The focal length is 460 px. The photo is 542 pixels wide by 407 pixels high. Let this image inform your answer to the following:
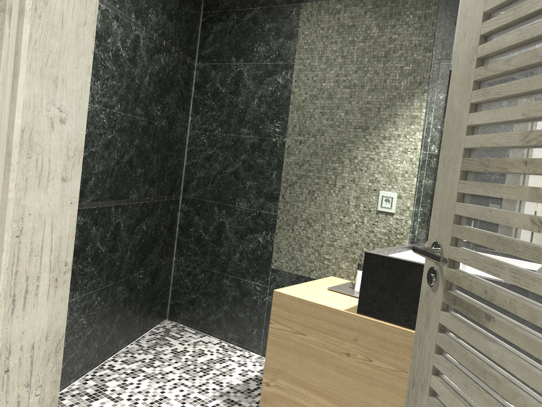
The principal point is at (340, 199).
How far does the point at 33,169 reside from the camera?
681 millimetres

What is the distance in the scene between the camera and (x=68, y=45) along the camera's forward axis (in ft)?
2.33

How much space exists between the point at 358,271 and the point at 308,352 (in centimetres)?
59

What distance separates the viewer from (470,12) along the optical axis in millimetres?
1409

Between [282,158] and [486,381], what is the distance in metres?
2.51

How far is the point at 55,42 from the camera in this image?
2.26 ft

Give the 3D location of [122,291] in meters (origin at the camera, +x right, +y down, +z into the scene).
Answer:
(-1.49, 0.63, 3.16)

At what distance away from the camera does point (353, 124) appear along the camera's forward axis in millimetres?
3110

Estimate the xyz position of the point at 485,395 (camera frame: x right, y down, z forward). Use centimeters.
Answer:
(36, 48, 115)

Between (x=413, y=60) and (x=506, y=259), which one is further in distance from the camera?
(x=413, y=60)

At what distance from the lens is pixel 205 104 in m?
3.82

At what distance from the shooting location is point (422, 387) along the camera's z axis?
4.73 ft

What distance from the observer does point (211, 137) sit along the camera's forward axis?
3.77m

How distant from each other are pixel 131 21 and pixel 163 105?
0.69 metres

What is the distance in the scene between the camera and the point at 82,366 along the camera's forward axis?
2.80m

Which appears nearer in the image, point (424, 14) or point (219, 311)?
point (424, 14)

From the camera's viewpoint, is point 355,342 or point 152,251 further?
point 152,251

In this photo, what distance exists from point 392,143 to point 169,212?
76.7 inches

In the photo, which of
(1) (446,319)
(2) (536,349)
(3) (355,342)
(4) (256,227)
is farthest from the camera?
(4) (256,227)

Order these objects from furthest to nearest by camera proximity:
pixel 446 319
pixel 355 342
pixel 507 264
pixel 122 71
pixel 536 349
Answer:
1. pixel 122 71
2. pixel 355 342
3. pixel 446 319
4. pixel 507 264
5. pixel 536 349

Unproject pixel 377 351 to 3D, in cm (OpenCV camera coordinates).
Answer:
(18, 75, 229)

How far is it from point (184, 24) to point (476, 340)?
3.31 metres

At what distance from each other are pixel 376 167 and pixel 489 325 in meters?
1.94
